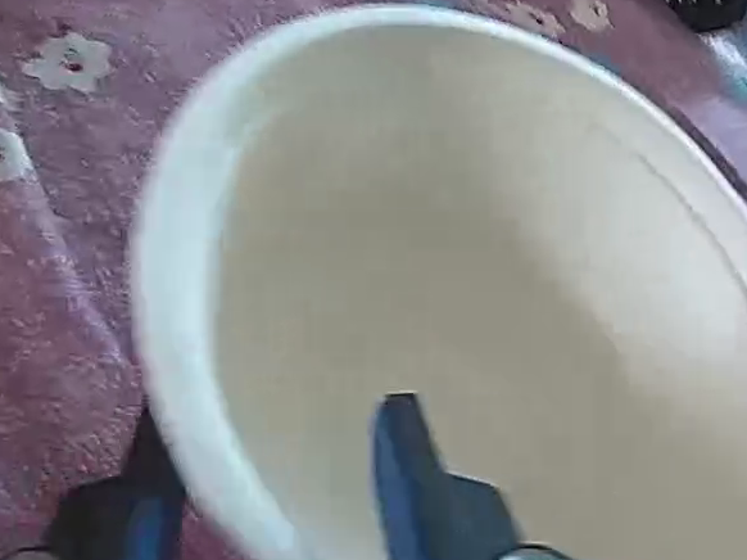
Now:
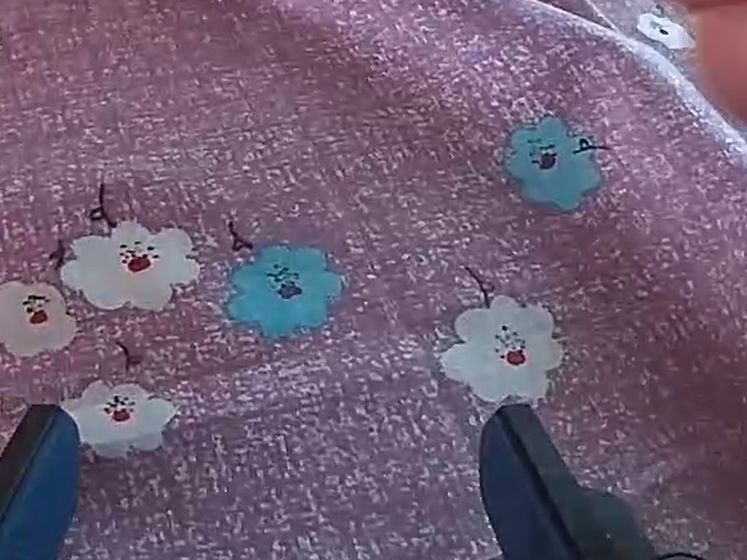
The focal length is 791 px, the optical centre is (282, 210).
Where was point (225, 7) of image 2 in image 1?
out of view
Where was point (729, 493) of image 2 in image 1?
out of view
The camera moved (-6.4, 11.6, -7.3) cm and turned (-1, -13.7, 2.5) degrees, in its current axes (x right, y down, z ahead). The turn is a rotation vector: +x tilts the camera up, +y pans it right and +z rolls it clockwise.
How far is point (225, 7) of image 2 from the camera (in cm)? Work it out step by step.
In image 1: out of view, so can't triangulate
Depth ≈ 21.1 cm
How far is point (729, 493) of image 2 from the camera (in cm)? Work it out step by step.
In image 1: out of view, so can't triangulate
Depth ≈ 12.5 cm
